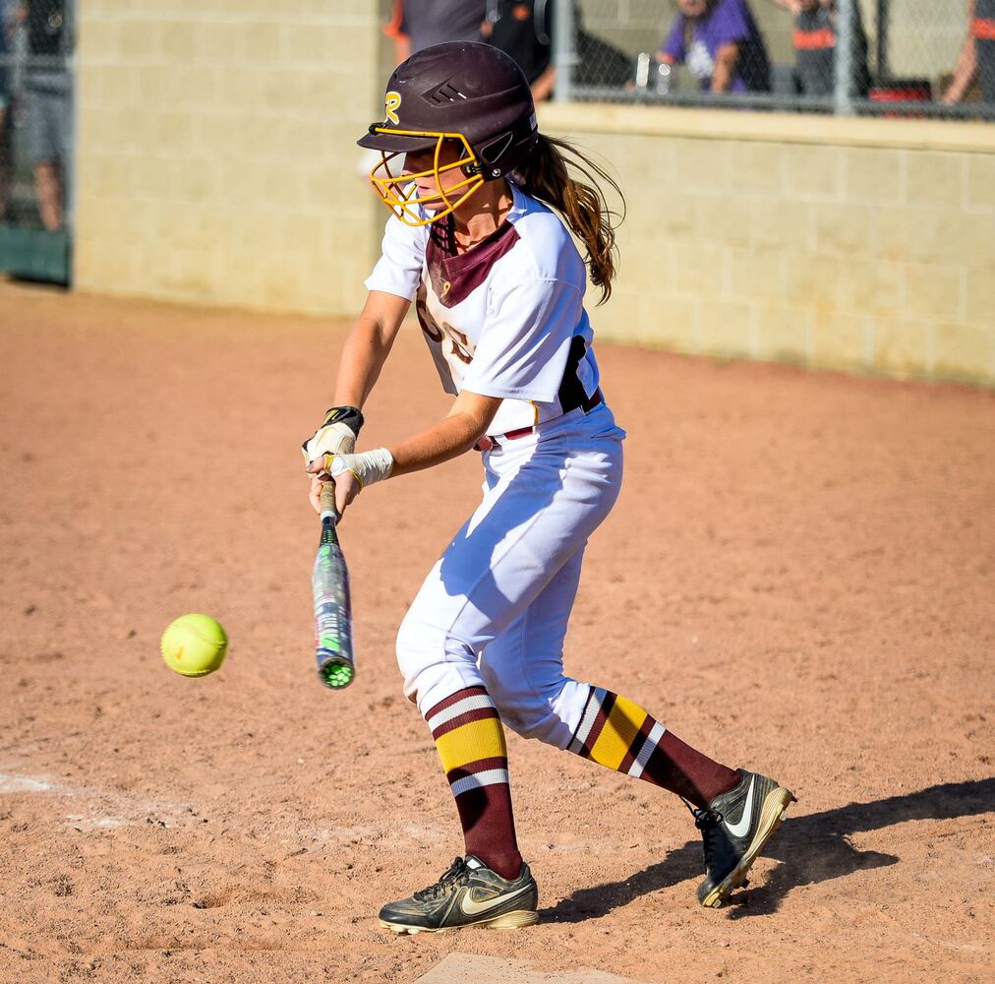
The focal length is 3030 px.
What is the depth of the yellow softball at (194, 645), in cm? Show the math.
Edge pixels: (159, 645), (228, 645)
Actual size ~ 17.0 cm
Size in the image = 228 - 159 = 69 px
Depth = focal length * actual size / size in the image = 3030 * 17.0 / 69 = 746.5 cm
